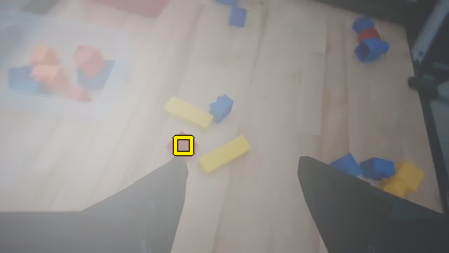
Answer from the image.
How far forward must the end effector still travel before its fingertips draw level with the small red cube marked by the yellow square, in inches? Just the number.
7.3
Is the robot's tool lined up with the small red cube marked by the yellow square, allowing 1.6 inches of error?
Nope.
